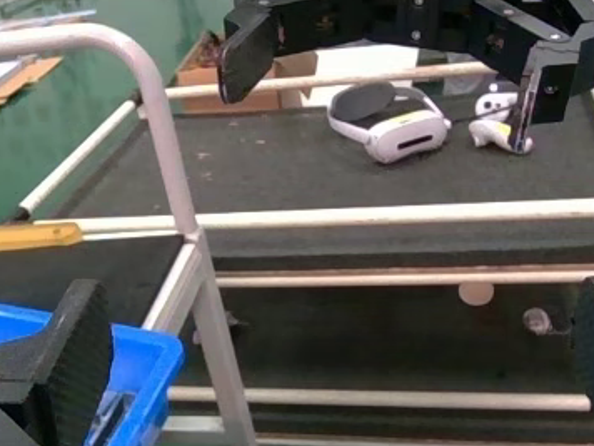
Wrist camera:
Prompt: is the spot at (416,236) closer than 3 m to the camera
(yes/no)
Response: yes

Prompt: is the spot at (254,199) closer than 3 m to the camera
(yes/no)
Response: yes

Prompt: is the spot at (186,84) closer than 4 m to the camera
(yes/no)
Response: yes

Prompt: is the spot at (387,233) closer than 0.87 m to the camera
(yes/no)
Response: no

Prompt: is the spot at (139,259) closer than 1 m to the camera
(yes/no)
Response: yes

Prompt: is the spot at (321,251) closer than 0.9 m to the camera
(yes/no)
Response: no

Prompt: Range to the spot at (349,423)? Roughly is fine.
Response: 1.38 m

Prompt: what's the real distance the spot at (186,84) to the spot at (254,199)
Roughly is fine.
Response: 0.58 m

